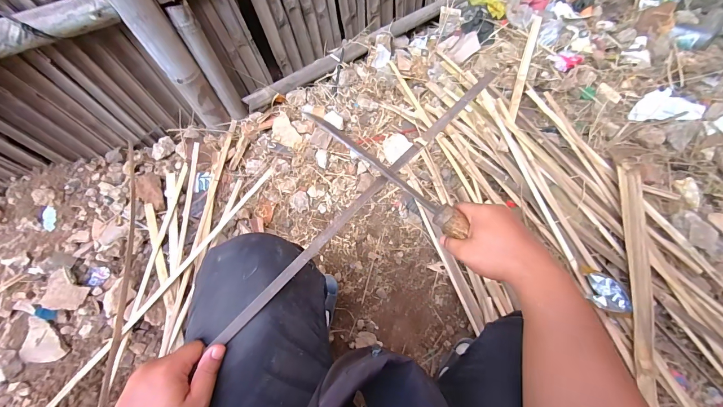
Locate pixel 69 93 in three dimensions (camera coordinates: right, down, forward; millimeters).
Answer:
(-675, -254, 736)

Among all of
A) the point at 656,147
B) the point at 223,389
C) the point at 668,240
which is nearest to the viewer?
the point at 223,389

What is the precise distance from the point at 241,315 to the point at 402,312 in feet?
1.61

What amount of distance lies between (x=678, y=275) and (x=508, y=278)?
0.68 m

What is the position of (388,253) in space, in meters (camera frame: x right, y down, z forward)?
(0.072, 0.131, 0.834)

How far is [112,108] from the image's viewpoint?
811mm

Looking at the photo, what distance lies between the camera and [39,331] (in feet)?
2.44

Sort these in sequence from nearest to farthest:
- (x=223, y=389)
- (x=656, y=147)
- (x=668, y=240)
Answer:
(x=223, y=389) < (x=668, y=240) < (x=656, y=147)

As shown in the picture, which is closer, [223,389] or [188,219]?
[223,389]

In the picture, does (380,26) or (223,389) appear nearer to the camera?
(223,389)

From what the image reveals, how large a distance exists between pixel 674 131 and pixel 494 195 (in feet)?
1.70

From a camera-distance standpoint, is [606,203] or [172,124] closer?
[606,203]

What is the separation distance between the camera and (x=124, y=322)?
2.442 ft

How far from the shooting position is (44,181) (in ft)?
2.67

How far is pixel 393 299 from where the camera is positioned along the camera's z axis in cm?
79.3

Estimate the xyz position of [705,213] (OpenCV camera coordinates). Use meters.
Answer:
(0.840, 0.025, 0.776)

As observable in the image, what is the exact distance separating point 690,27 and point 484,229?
1.27 m

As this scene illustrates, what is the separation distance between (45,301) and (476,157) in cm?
111.4

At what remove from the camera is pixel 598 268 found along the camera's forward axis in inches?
28.80

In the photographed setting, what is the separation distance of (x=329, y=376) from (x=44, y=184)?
92.9cm

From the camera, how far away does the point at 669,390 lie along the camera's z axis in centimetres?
65.2

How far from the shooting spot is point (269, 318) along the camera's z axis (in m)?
0.38

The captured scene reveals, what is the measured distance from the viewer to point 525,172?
817 mm
